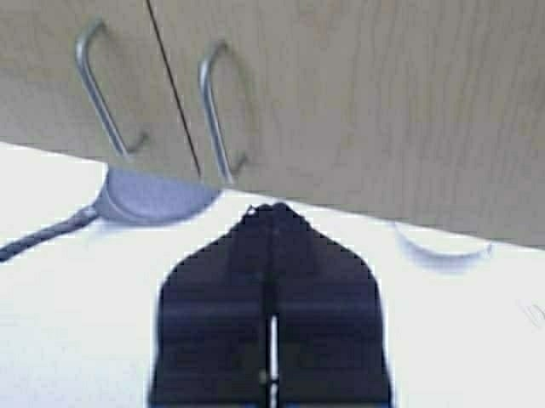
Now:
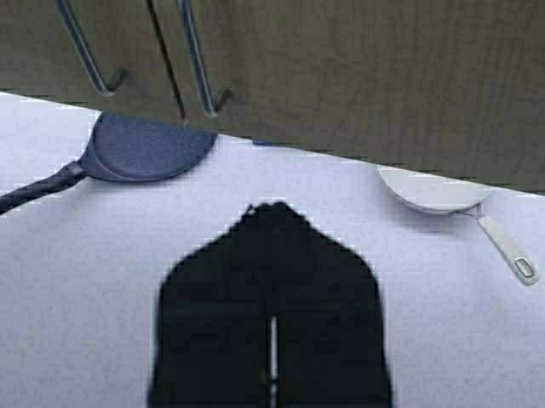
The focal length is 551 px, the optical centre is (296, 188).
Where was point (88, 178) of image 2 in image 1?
[101, 219]
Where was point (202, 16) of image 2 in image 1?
[223, 92]
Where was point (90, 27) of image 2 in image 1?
[114, 97]
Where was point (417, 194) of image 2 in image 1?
[427, 240]
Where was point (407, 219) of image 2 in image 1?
[417, 266]
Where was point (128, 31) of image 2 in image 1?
[150, 102]
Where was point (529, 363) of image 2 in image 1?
out of view
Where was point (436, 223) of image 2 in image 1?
[446, 270]
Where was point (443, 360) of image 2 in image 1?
out of view
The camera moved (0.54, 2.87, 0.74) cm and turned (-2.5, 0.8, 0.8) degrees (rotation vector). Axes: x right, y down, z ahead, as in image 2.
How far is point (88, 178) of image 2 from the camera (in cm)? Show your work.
Match in image 1: (101, 219)
Lens distortion: small
With the camera's turn undone = (101, 219) rotated by (2.5, -0.8, -0.8) degrees = (93, 198)
Disparity in y = 198 - 178 = 20 px
Pixels from centre = 198 - 188 = 10 px
Depth = (focal length × move down - pixels from centre × move ahead) / disparity = (551 × 2.87 - 10 × 0.74) / 20 = (1581.37 - 7.4) / 20 = 1573.97 / 20 = 78.7 cm
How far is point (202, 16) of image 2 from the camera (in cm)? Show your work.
Match in image 1: (223, 92)
Lens distortion: small
With the camera's turn undone = (223, 92) rotated by (2.5, -0.8, -0.8) degrees = (213, 68)
Disparity in y = 68 - 16 = 52 px
Pixels from centre = 68 - 188 = -120 px
Depth = (focal length × move down - pixels from centre × move ahead) / disparity = (551 × 2.87 - (-120) × 0.74) / 52 = (1581.37 - (-88.8)) / 52 = 1670.17 / 52 = 32.1 cm
